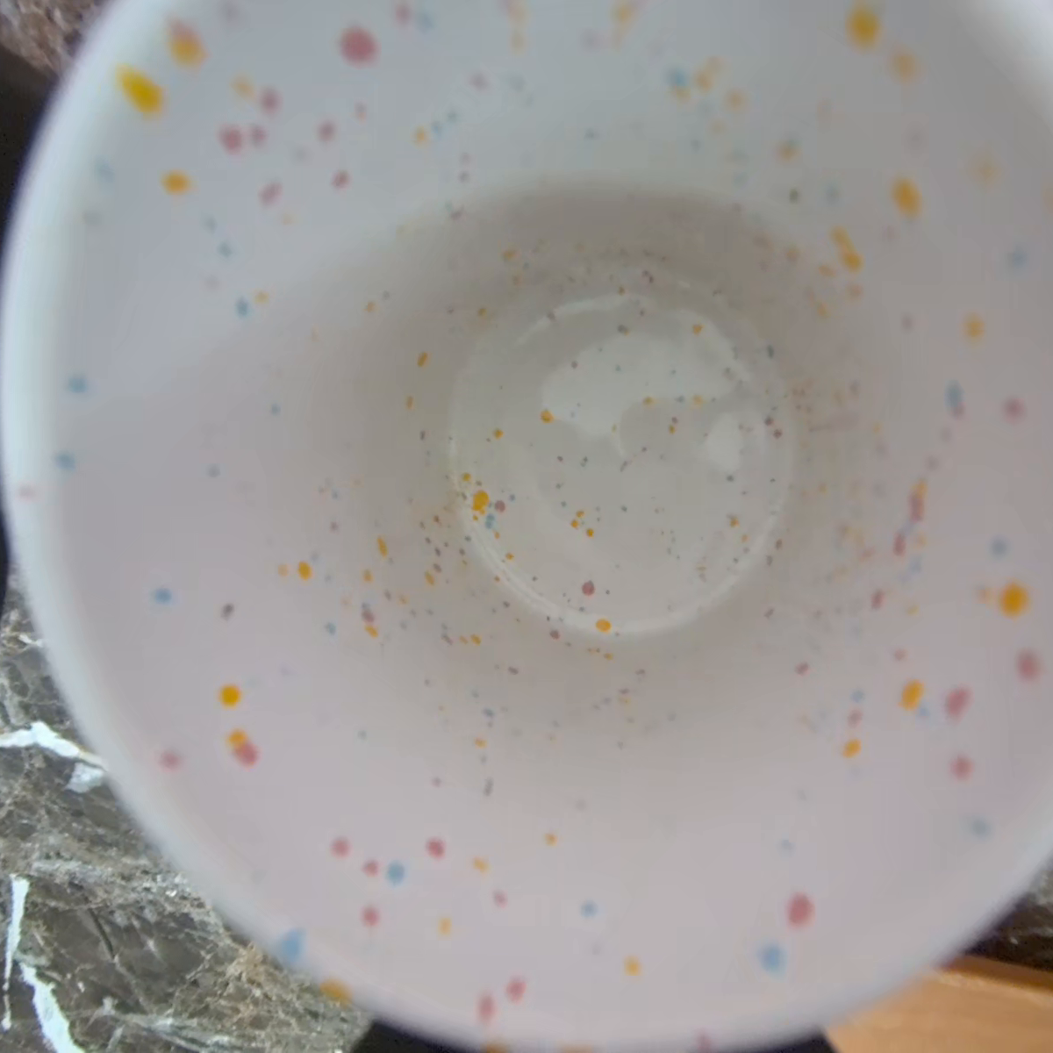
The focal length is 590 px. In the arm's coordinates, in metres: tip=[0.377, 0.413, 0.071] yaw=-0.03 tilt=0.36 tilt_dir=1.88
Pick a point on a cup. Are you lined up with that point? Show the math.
Cup: pixel (598, 510)
Spot straight below the gripper: (616, 709)
Error right in the image ≈ -0.003 m
Error up in the image ≈ 0.050 m
Image right, in the arm's axes = (cos(yaw), sin(yaw)) = (cos(-0.03), sin(-0.03)) = (1.000, -0.030)
Image up, in the arm's axes = (-sin(yaw), cos(yaw)) = (0.030, 1.000)
Move = error right × image right + error up × image up = -0.003 × (1.000, -0.030) + 0.050 × (0.030, 1.000) = (-0.002, 0.050) m
Target = tip + move = (0.377, 0.413) + (-0.002, 0.050) = (0.375, 0.463) m
Length of the move = √((-0.002)² + 0.050²) = 0.050 m
Lined up (within 0.02 m)? 0.050 ≥ 0.02, so no
